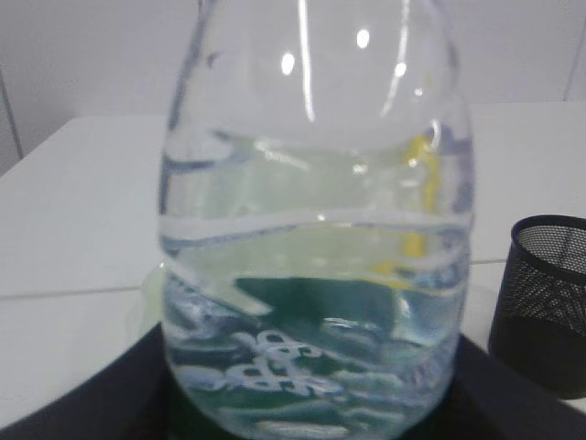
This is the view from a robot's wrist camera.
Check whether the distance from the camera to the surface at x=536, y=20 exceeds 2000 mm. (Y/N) N
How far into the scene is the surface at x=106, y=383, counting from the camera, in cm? 7.7 cm
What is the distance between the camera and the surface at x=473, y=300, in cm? 41.3 cm
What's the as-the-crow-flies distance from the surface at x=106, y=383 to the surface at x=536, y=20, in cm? 107.0 cm
